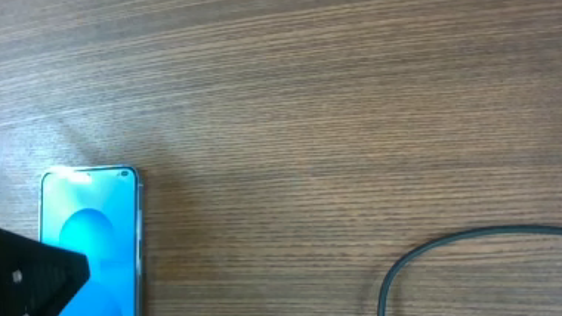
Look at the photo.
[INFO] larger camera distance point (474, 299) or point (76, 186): point (76, 186)
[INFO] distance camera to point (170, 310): 27.5 centimeters
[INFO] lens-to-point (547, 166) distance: 25.5 centimeters
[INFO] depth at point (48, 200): 29.8 centimeters
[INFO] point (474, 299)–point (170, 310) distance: 16.8 centimeters
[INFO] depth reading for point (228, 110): 29.1 centimeters
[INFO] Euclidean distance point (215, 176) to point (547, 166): 18.1 centimeters
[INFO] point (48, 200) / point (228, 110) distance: 12.9 centimeters
